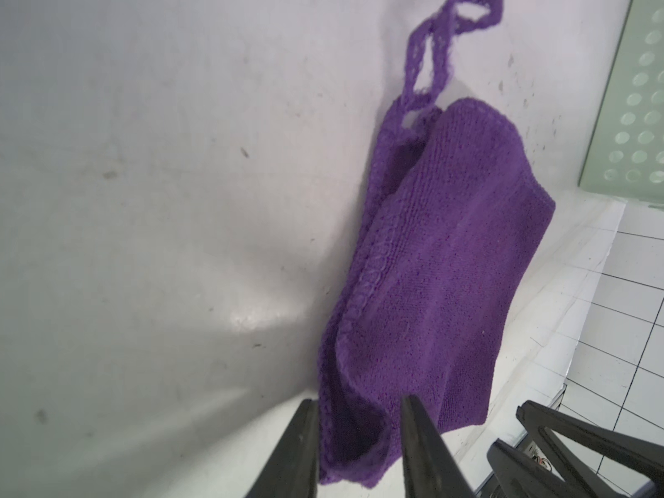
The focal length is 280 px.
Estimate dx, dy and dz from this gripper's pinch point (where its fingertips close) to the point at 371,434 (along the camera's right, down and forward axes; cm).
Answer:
(0.9, 1.4, 0.7)

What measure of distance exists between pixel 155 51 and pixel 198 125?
13 mm

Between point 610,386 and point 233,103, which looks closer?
point 233,103

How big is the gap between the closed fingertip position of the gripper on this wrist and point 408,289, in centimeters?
4.6

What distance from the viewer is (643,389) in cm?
48.6

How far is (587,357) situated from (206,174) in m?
0.771

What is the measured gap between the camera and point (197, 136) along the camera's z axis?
6.3cm

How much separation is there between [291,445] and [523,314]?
27.6cm

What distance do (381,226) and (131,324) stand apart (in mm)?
72

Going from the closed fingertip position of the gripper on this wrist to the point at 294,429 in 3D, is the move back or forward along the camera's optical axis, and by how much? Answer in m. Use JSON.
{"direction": "back", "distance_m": 0.019}

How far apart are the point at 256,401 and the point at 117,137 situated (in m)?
0.079

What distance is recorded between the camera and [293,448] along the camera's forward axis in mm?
70

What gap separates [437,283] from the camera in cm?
11.9

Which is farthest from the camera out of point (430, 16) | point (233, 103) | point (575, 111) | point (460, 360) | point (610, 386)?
point (610, 386)

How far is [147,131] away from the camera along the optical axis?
0.058 meters

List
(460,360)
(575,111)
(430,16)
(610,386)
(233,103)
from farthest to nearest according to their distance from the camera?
(610,386)
(575,111)
(460,360)
(430,16)
(233,103)

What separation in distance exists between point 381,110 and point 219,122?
0.051m

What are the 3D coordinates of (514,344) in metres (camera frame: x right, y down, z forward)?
(0.186, 0.090, 0.273)

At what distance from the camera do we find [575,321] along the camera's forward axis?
0.462 m

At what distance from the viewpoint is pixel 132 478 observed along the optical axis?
0.076m

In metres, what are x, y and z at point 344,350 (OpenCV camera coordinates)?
(0.005, 0.033, 0.096)

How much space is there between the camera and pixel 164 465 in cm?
8.0

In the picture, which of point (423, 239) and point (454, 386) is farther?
point (454, 386)

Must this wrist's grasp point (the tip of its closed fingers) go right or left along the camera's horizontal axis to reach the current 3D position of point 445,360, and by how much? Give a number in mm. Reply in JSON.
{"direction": "right", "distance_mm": 54}

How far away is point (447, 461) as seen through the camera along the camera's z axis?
64 millimetres

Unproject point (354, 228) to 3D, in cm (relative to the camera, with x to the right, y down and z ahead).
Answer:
(0.8, -0.7, 9.9)
